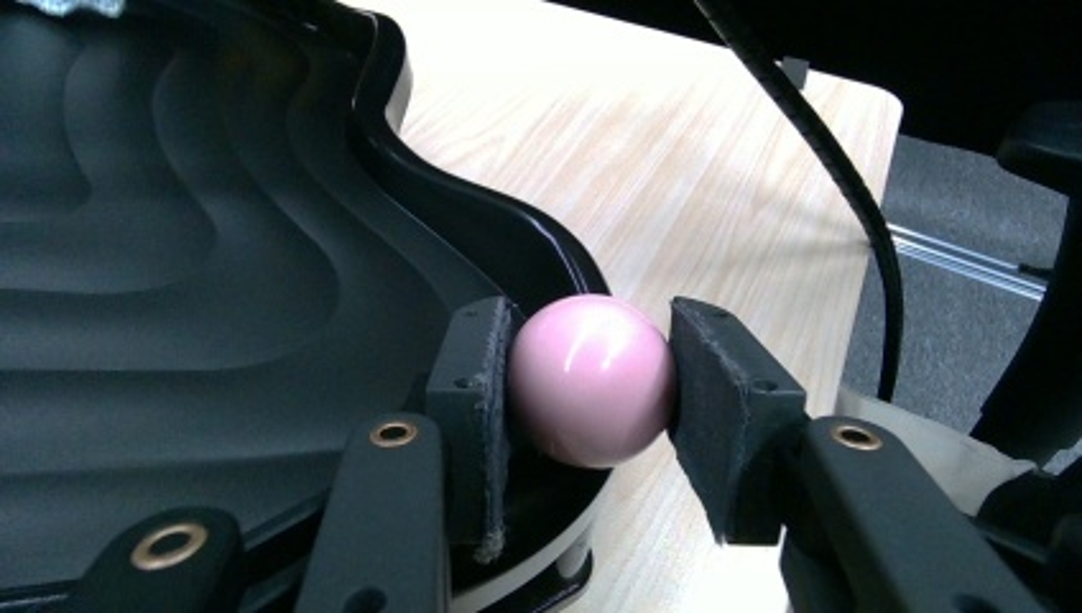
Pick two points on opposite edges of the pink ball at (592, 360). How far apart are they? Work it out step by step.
Physical span ≈ 3.1 cm
Edges: (592, 295), (592, 468)
Span in the image = 468 - 295 = 173 px
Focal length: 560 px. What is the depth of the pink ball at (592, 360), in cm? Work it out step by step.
Depth = focal length * physical span / span in the image = 560 * 3.1 / 173 = 10.0 cm
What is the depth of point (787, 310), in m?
0.288
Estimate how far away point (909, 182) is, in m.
1.443
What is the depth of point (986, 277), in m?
1.238
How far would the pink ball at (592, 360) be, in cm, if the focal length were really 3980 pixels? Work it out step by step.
Depth = focal length * physical span / span in the image = 3980 * 3.1 / 173 = 71.3 cm
